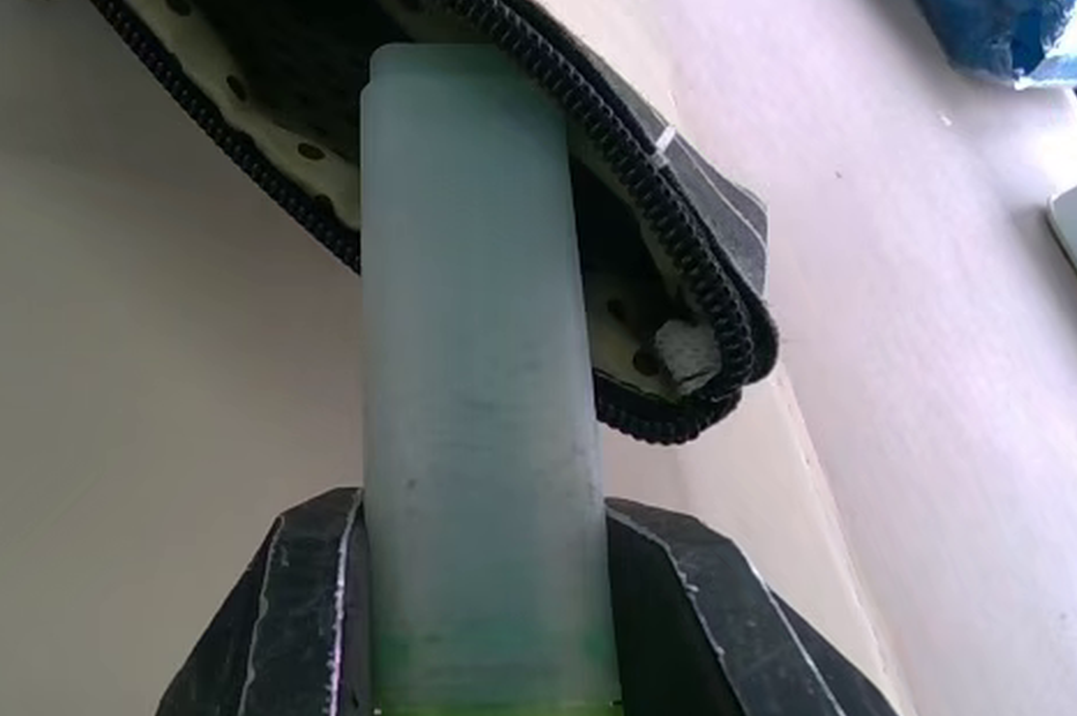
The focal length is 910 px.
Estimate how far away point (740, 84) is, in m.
0.274
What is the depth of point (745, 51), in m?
0.285
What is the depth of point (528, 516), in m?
0.085
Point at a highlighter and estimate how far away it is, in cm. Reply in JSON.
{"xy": [479, 377], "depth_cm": 8.9}
